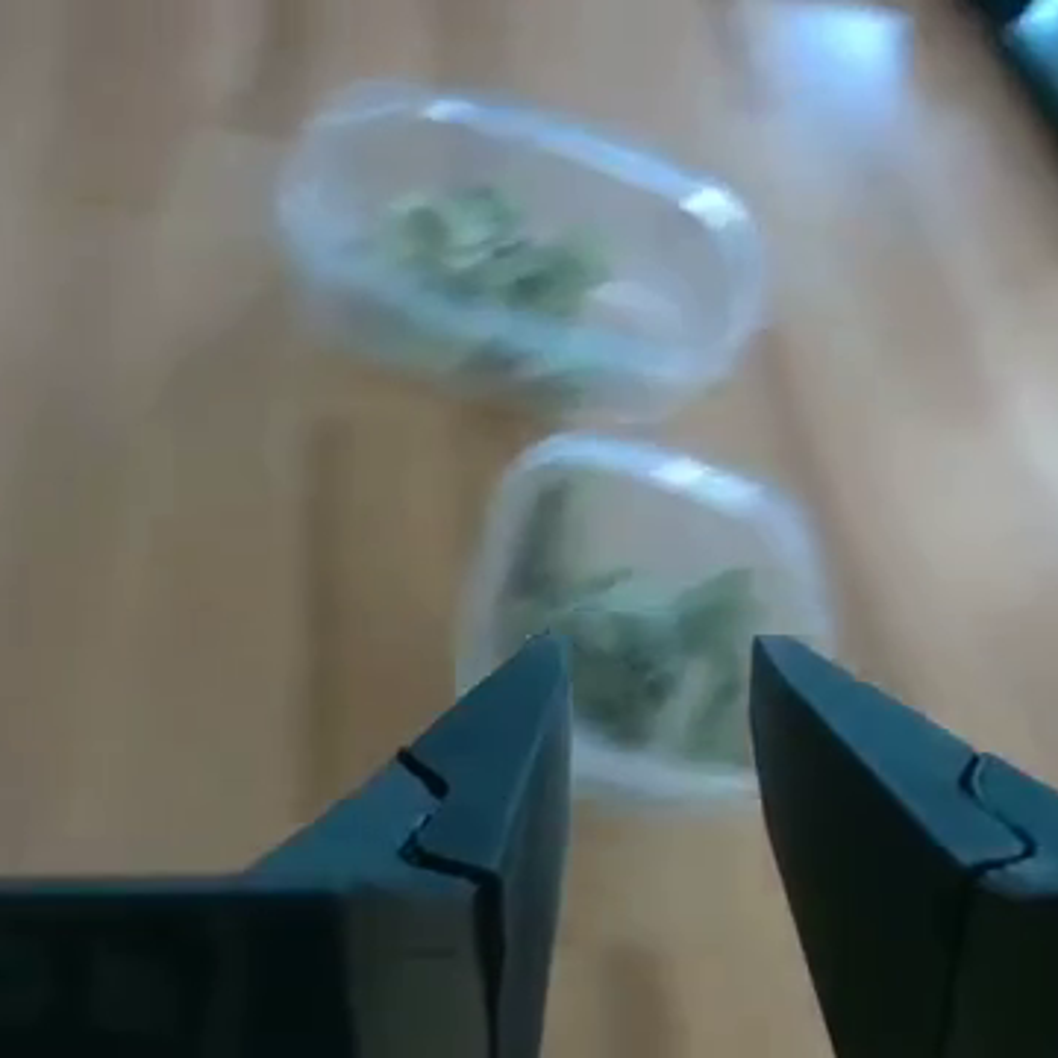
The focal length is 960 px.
Query: How far from the camera would you say the smaller container at (645, 553) is (cm)? Format: JSON
Result: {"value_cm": 24.6}
Query: Ignore everything else; how wide is the larger container at (404, 142) (cm)? Format: JSON
Result: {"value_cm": 14.6}
Query: How far away from the viewer does the larger container at (404, 142) sit (cm)? Format: JSON
Result: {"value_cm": 32.3}
